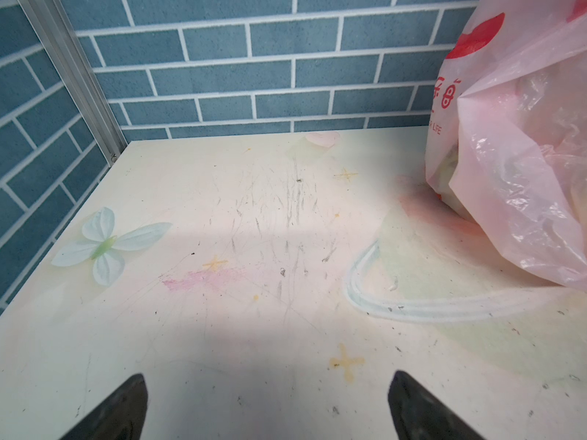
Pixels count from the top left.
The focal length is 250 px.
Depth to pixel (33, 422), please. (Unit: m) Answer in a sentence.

In camera coordinates, pixel (33, 422) has a depth of 0.137 meters.

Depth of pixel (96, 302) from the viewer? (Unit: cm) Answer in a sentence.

In camera coordinates, pixel (96, 302) has a depth of 20.0 centimeters.

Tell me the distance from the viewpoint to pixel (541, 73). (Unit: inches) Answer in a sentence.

The camera is separated from pixel (541, 73) by 7.7 inches.

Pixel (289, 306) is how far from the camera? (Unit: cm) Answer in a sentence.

Pixel (289, 306) is at a depth of 20.3 centimeters.

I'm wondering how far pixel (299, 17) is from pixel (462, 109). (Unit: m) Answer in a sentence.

Measured in 3D, the distance from pixel (462, 109) to pixel (299, 17) is 0.259 meters.

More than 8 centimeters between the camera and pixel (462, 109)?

Yep.

